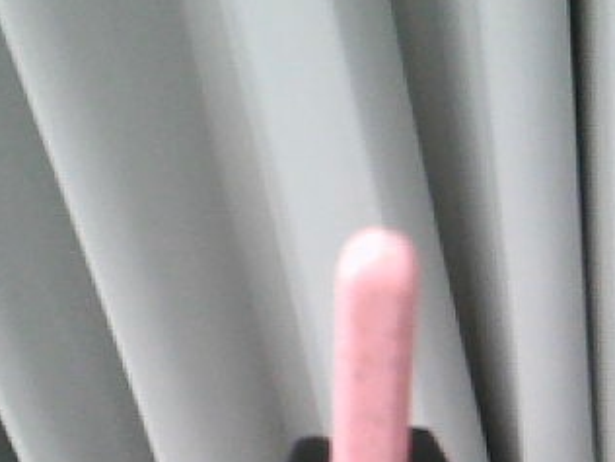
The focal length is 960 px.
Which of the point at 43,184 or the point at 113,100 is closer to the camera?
the point at 113,100

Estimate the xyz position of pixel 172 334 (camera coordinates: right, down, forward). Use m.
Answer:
(-0.070, 0.054, 0.502)

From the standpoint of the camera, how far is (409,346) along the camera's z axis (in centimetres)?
8.4

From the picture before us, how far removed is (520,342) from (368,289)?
1.311 ft

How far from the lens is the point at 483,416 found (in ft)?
1.77

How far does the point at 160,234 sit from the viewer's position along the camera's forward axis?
19.06 inches

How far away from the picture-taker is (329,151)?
0.44 metres

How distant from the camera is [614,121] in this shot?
405mm

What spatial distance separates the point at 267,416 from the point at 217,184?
0.14 m

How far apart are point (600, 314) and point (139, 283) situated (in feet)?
0.75

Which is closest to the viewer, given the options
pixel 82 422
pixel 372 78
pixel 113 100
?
pixel 372 78

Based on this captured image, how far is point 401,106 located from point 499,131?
0.04 m

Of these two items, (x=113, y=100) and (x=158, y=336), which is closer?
(x=113, y=100)

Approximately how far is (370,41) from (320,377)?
0.20 meters

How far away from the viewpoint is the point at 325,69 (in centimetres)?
41.7

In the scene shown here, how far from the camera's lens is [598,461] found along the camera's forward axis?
0.50m

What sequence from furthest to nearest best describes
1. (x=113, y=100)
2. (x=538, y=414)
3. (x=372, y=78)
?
1. (x=538, y=414)
2. (x=113, y=100)
3. (x=372, y=78)

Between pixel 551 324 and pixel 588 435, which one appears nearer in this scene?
pixel 551 324

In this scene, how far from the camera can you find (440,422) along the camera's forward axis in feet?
1.60

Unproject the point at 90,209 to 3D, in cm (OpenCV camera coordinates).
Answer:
(-10.4, -1.0, 46.6)

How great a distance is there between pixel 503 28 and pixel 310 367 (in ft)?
0.75

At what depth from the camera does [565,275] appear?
441 millimetres

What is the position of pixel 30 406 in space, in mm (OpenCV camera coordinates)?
(-154, 98, 545)
